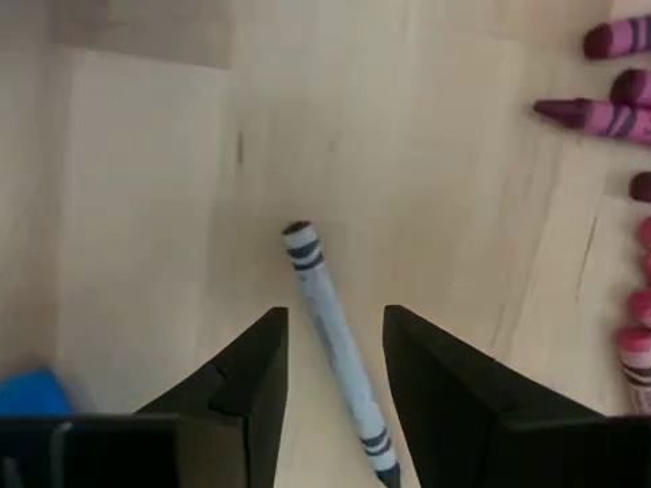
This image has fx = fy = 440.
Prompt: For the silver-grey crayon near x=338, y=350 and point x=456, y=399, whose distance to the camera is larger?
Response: silver-grey crayon near x=338, y=350

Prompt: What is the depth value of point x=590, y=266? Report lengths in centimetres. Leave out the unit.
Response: 13

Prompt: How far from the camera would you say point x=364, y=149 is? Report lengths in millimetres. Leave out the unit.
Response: 119

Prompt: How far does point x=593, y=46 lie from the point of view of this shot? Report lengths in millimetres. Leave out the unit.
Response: 115

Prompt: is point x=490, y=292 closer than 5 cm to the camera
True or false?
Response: False

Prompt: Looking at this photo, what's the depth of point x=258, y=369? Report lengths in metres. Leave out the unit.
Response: 0.07

